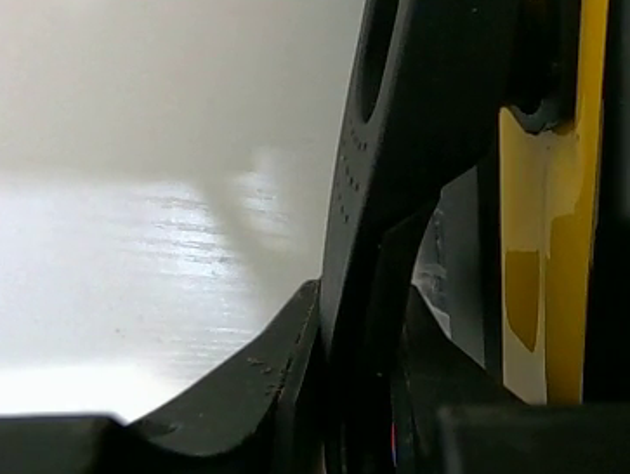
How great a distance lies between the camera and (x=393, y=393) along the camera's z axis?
0.098m

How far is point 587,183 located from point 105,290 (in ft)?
0.396

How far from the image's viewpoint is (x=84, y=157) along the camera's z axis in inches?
6.01

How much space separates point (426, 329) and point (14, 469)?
82mm

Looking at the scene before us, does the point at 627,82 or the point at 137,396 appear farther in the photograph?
the point at 137,396

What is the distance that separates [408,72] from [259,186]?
8.9 centimetres

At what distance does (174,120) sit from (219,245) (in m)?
0.035

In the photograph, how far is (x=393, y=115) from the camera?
0.086 metres

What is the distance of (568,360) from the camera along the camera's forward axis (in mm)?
99

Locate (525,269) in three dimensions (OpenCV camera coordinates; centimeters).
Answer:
(3.6, 0.6, 11.3)

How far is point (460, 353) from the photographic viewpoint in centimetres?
9.9

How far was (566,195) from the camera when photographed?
9.4cm

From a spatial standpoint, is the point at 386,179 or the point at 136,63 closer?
the point at 386,179

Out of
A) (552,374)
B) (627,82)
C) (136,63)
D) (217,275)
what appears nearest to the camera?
(627,82)

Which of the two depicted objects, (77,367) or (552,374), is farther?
(77,367)

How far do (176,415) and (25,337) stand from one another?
10.4 centimetres

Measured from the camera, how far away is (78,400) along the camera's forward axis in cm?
18.4

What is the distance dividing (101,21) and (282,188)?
0.056m

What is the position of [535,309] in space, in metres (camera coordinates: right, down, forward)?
(0.036, 0.012, 0.109)

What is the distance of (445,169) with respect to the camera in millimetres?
90

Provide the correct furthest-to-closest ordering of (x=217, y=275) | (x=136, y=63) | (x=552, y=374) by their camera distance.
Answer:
(x=217, y=275) > (x=136, y=63) > (x=552, y=374)

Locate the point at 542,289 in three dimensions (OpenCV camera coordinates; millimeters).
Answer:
(36, 8, 105)

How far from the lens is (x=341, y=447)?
110 millimetres
